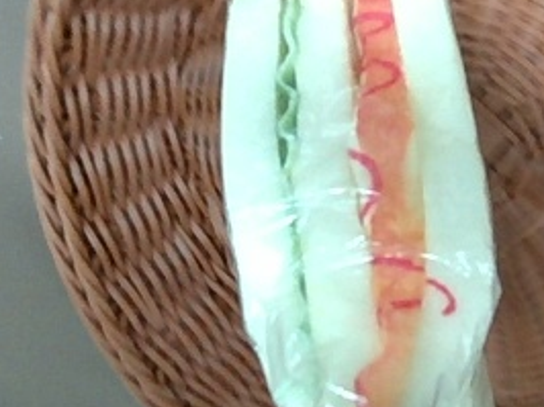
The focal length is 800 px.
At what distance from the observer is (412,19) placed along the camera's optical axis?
16.2 cm

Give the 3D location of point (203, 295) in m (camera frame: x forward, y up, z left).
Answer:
(0.321, -0.035, 0.025)

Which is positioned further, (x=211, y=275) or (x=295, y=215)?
(x=211, y=275)

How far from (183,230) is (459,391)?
0.204 m

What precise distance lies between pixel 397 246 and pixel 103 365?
26.6 cm

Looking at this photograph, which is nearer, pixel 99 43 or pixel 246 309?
pixel 246 309

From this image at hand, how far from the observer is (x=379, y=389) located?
0.427ft

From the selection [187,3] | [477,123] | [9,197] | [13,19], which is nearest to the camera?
[477,123]

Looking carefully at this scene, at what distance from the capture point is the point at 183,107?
0.315 m

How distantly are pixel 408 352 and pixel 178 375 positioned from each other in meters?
0.189

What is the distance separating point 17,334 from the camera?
39.1cm

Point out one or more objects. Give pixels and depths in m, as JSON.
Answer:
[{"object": "sandwich", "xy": [360, 213], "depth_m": 0.143}]

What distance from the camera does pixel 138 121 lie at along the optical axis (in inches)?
12.11

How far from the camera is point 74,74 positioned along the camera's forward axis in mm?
288

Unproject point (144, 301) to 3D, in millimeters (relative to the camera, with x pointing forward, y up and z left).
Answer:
(311, -36, 46)

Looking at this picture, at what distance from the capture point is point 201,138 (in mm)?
316

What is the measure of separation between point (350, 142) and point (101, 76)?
165 millimetres

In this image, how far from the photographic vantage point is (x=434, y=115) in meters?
0.150
